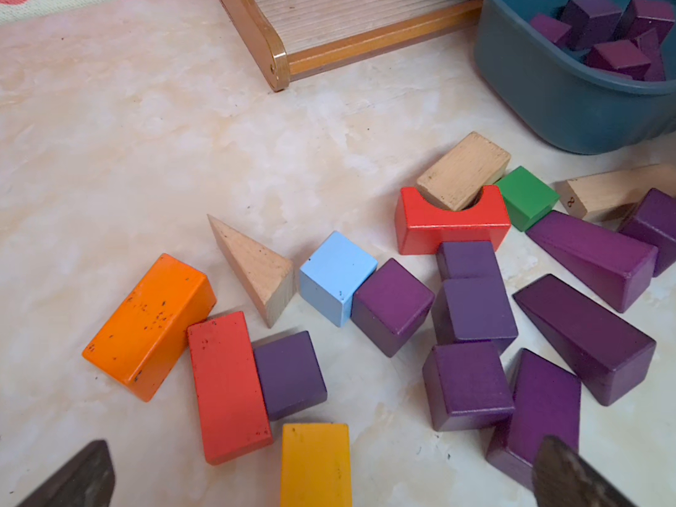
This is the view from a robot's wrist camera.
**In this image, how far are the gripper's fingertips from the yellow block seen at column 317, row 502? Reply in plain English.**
I'd put it at 9.0 centimeters.

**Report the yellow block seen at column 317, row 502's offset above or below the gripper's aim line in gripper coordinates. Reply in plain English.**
Go 8.1 centimeters down.

